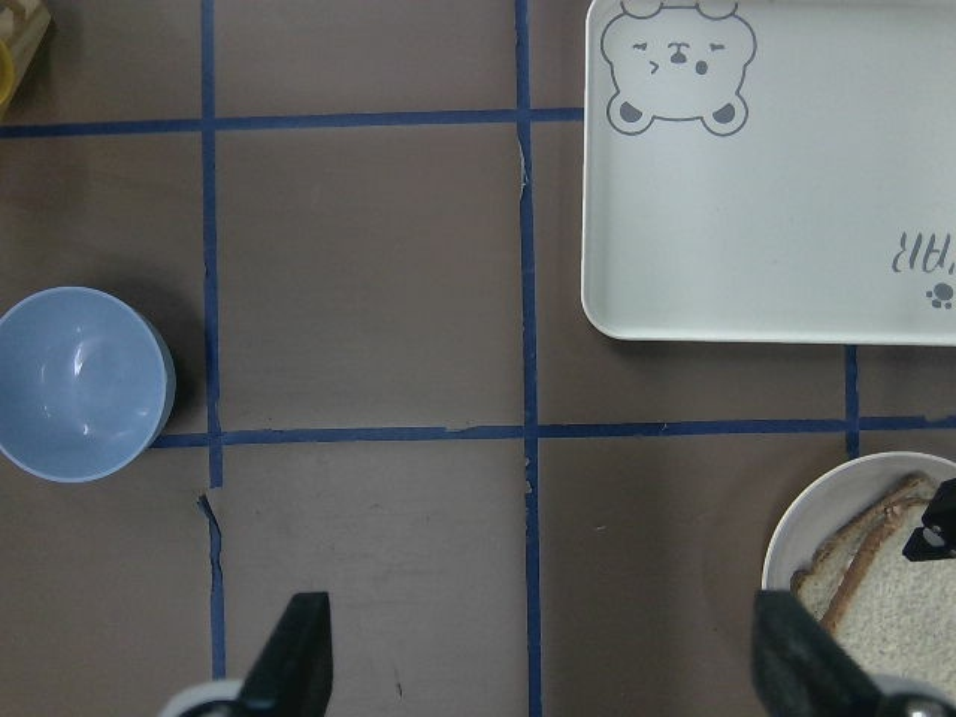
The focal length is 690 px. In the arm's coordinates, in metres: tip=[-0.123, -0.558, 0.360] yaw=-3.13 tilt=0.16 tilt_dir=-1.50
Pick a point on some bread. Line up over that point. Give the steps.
Bread: pixel (888, 605)
Spot straight below the gripper: (508, 458)
Gap right in the picture: about 0.258 m
Gap up in the picture: about -0.102 m
Picture right, in the arm's axes = (cos(yaw), sin(yaw)) = (cos(-3.13), sin(-3.13)) = (-1.000, -0.012)
Picture up, in the arm's axes = (-sin(yaw), cos(yaw)) = (0.012, -1.000)
Move = gap right * picture right + gap up * picture up = 0.258 * (-1.000, -0.012) + (-0.102) * (0.012, -1.000) = (-0.259, 0.099) m
Target = tip + move = (-0.123, -0.558) + (-0.259, 0.099) = (-0.382, -0.459) m
Distance to move = sqrt((-0.259)^2 + 0.099^2) = 0.277 m
Lined up to begin with (within 0.02 m)? 0.277 >= 0.02, so no
